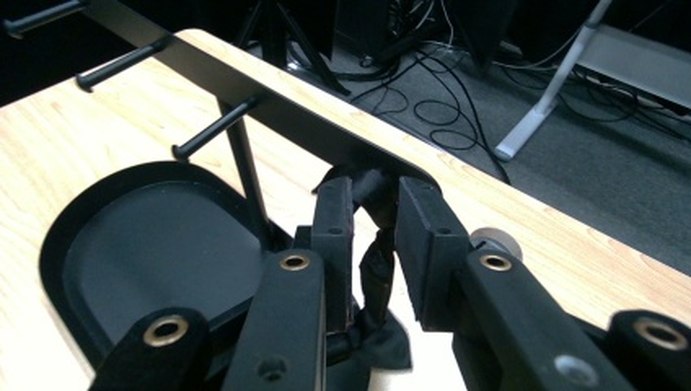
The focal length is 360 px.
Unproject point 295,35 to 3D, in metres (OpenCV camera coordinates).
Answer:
(-0.193, -0.632, 1.392)

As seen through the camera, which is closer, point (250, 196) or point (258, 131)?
point (250, 196)

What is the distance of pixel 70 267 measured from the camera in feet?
0.973

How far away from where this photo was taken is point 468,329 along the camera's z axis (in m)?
0.070

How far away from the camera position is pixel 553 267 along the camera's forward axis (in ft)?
1.041

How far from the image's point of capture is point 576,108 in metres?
1.563

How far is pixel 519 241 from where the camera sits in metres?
0.334

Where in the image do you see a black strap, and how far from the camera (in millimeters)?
(377, 269), 149 millimeters

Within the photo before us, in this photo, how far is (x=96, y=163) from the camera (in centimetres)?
37.6

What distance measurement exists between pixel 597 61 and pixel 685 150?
56.9cm

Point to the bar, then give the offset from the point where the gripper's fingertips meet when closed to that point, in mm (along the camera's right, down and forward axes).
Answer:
[269,105], offset (-41, -45, 40)

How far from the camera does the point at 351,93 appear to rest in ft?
5.111

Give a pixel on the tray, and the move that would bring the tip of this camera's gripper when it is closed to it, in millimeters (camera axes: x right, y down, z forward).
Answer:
(147,245), offset (-184, 38, 201)

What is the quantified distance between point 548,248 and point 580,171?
47.80 inches

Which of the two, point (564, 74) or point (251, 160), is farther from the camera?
point (564, 74)

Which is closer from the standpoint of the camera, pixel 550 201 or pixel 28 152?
pixel 28 152

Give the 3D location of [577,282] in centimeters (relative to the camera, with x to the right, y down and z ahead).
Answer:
(20.5, 7.7, 30.9)

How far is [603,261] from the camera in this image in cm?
32.4

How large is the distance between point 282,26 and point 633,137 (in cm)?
151.5

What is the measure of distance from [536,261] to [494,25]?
4.212 feet
